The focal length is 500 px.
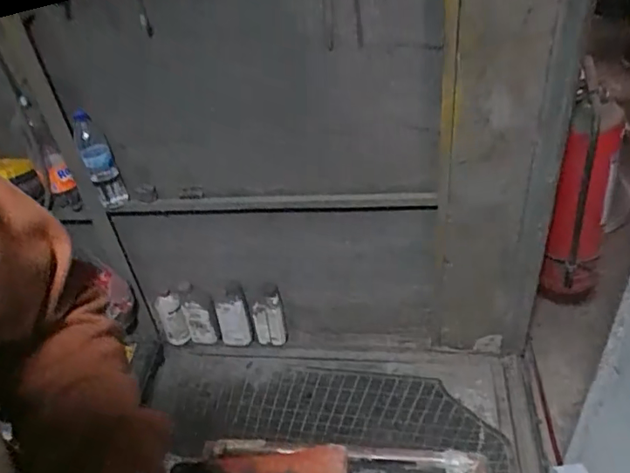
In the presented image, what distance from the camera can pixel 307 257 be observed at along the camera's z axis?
1.388 metres

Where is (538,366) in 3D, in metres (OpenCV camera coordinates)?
(0.674, 0.393, 1.515)

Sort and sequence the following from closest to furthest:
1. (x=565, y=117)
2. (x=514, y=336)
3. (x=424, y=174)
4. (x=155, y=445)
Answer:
(x=155, y=445) < (x=565, y=117) < (x=424, y=174) < (x=514, y=336)

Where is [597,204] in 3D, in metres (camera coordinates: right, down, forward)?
(0.694, -0.078, 1.237)

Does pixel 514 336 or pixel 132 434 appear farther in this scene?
pixel 514 336

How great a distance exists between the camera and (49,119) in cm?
119.1

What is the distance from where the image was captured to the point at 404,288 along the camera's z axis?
1.446 m

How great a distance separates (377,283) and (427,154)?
1.346 feet

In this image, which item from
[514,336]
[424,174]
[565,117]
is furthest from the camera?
[514,336]

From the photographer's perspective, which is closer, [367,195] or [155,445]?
[155,445]

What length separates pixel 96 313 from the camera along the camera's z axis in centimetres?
38.7

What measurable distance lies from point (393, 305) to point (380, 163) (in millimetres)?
452

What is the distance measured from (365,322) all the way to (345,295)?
0.142 meters

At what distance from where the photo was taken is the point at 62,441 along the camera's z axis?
32.1 centimetres

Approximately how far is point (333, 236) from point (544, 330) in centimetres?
74.3

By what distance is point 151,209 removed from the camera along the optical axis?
1.361 m

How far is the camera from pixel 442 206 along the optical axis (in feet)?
4.233

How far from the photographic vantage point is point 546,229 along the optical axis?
1245mm

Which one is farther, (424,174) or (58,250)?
(424,174)

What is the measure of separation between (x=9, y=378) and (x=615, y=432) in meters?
0.781

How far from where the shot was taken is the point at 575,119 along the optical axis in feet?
3.558

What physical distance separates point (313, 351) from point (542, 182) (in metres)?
0.817

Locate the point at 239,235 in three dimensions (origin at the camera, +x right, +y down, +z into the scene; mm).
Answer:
(-205, -4, 1369)
